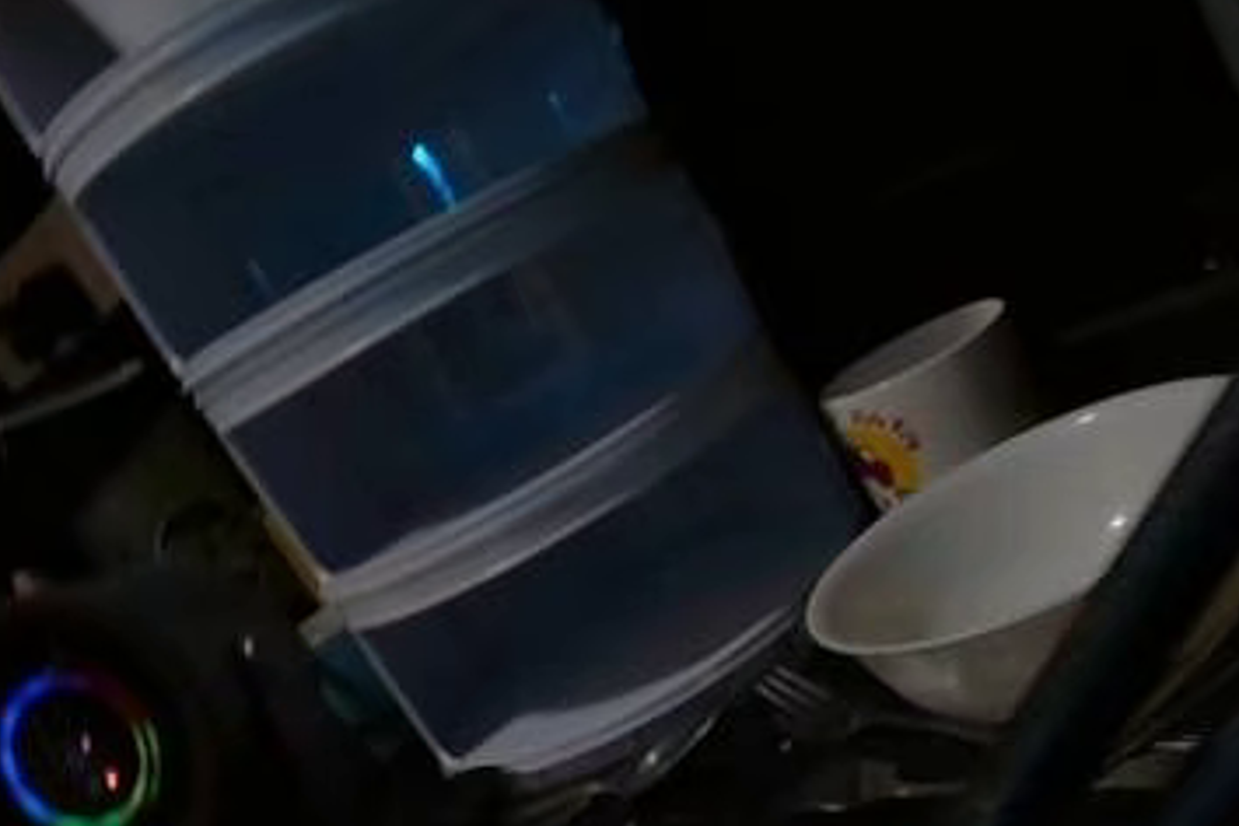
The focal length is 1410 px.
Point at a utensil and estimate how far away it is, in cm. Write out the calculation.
Pixel: (939, 393)
Endpoints: (847, 447), (1020, 353)
Apparent size = sqrt((1020 - 847)^2 + (447 - 353)^2) = 197 px
Actual size: about 7.7 cm
Depth = focal length * actual size / apparent size = 1410 * 7.7 / 197 = 55.1 cm
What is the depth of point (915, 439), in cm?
55.5
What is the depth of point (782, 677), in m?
0.530
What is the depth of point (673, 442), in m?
0.551
